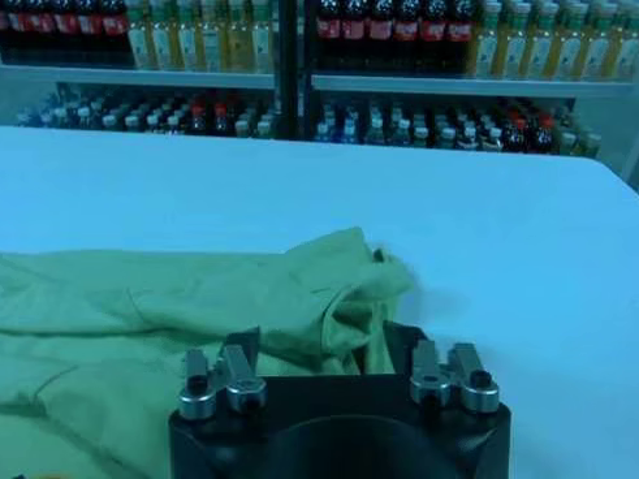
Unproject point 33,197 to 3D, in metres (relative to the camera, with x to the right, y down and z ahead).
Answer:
(-0.425, -0.063, 0.622)

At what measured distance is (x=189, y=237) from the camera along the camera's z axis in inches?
20.85

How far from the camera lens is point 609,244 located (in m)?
0.506

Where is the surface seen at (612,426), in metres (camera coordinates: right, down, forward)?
(0.232, 0.148, 0.337)

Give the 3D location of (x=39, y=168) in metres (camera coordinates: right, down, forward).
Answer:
(-0.466, -0.118, 0.699)

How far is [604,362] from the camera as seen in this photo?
38.3cm

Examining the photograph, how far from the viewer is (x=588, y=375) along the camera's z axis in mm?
371

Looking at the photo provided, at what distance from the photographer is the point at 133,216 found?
1.901 feet

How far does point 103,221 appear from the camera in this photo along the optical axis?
0.567m

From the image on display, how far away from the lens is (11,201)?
2.005 ft

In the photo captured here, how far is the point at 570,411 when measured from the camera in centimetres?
34.6

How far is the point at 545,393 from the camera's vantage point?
35.3 centimetres
